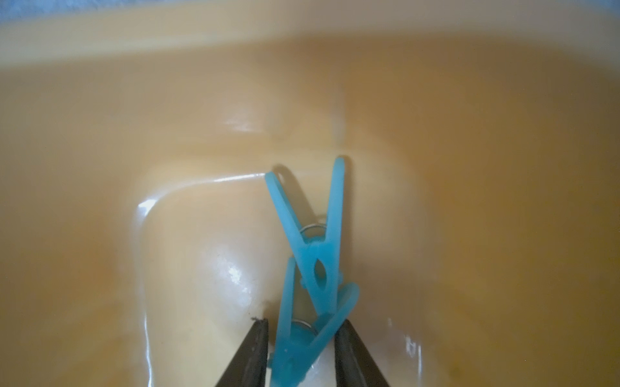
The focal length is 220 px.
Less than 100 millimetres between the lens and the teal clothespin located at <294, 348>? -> Yes
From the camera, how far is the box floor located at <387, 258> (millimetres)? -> About 92 millimetres
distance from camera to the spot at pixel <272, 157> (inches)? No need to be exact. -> About 4 inches
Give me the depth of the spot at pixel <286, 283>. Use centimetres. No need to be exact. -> About 9 centimetres
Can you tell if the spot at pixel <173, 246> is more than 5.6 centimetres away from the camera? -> Yes
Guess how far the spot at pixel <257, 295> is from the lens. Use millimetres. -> About 97 millimetres
